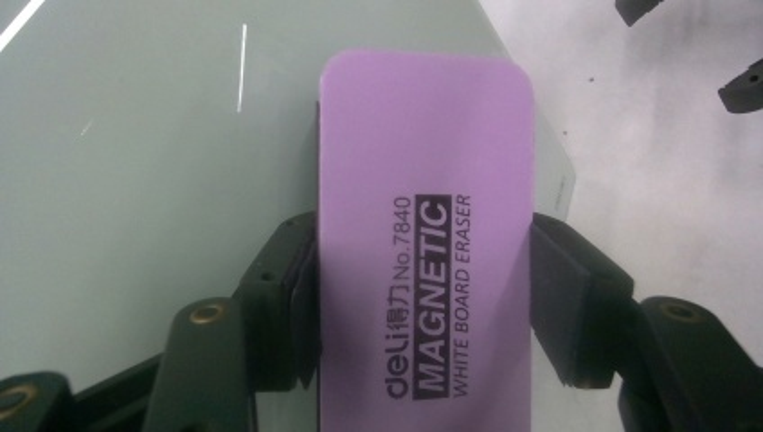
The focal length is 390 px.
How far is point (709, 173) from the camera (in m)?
0.212
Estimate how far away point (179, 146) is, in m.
0.099
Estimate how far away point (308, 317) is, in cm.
7.6
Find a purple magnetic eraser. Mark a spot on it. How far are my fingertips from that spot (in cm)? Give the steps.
Where the fingertips would meet: pixel (414, 242), depth ≈ 11.4 cm
Purple magnetic eraser: pixel (425, 207), depth ≈ 8.0 cm
Forward = object depth − fingertip depth = 8.0 − 11.4 = -3.4 cm
Right of the fingertips ≈ -0.1 cm
Down from the fingertips ≈ -0.9 cm
Total distance = √(forward² + right² + down²) = √((-3.4)² + (-0.1)² + (-0.9)²) = 3.5 cm
